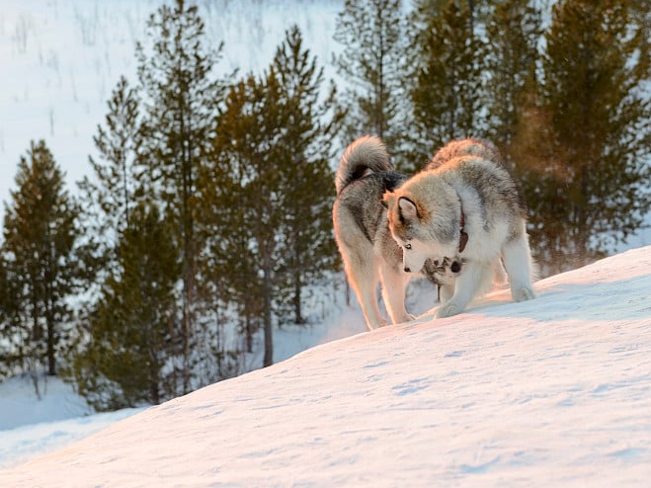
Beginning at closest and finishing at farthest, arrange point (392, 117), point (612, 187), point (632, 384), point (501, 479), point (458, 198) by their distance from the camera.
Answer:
point (501, 479) < point (632, 384) < point (458, 198) < point (612, 187) < point (392, 117)

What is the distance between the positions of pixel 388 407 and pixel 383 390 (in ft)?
1.40

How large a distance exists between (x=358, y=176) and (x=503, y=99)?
23.1 meters

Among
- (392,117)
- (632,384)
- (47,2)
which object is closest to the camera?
(632,384)

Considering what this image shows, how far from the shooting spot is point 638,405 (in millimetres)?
3892

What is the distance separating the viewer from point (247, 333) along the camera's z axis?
104 ft

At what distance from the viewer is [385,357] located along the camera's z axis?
6166 mm

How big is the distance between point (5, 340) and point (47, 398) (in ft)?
20.3

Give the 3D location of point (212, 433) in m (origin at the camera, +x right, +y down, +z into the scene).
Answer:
(-0.71, 1.19, 4.95)

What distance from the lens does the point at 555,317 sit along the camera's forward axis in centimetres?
644

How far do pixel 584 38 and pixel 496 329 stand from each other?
22.7 m

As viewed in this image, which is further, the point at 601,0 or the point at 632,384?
the point at 601,0

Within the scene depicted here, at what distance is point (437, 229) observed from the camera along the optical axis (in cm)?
694

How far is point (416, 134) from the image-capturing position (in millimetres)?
33955

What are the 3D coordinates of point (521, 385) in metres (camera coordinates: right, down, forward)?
(1.12, 0.81, 4.53)

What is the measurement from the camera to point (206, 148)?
31914mm

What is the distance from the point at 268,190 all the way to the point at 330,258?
11.3 ft

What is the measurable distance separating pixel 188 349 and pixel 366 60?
45.3 feet

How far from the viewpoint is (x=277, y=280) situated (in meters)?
28.1

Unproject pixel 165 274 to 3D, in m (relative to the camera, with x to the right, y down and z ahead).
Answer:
(-5.53, 1.04, 27.28)

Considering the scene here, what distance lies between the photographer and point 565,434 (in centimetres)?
365

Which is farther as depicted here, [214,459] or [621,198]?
[621,198]

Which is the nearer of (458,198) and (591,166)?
(458,198)
